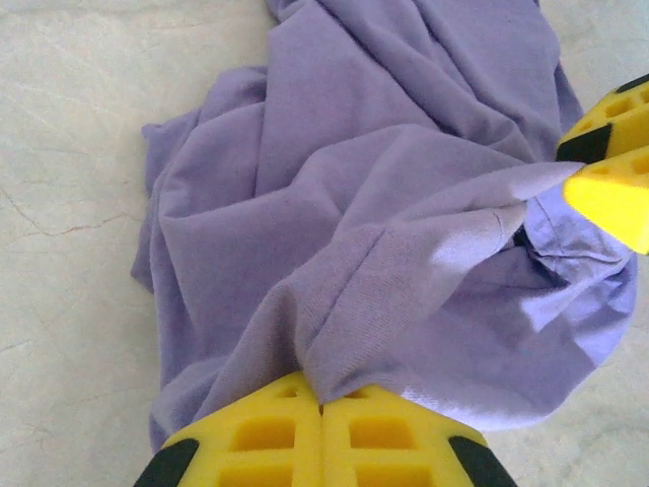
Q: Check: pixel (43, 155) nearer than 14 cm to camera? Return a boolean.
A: False
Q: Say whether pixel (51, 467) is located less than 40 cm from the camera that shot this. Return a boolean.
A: True
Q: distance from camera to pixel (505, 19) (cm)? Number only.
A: 28.7
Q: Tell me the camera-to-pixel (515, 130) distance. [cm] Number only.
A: 23.6
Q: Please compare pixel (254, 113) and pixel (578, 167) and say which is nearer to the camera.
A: pixel (578, 167)
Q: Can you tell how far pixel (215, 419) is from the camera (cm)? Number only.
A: 7.0
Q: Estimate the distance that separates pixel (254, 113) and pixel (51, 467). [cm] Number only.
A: 18.6
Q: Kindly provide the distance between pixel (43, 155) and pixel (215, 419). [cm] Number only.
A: 18.8
